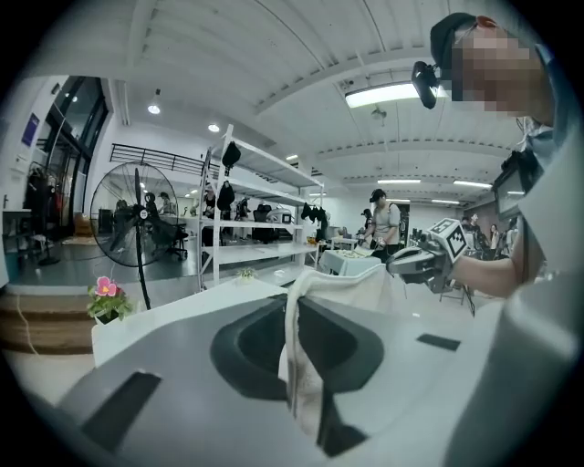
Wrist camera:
Q1. Compute the depth of the spot at 338,119 in camera coordinates. Roughly is fine.
A1. I'd say 1.9 meters.

Q2. I'd like the distance from the camera to the spot at 397,139. Roughly is fine.
A2. I'd estimate 2.0 meters.

Q3. Measure the straight-line distance from the spot at 187,174 to the spot at 182,255. Roughly is fine.
A3. They're about 5.2 meters apart.

Q4. the spot at 171,289 or the spot at 182,255 nearer to camera
A4. The spot at 171,289 is in front.

Q5. Let me know the depth of the spot at 179,163. Roughly is fine.
A5. Around 4.8 meters.

Q6. i need the depth for the spot at 239,148
Roughly is fine.
A6. It's roughly 1.3 meters from the lens.

Q7. If I'm looking through this camera, how far away is the spot at 187,174? Roughly is fine.
A7. I'd say 5.2 meters.

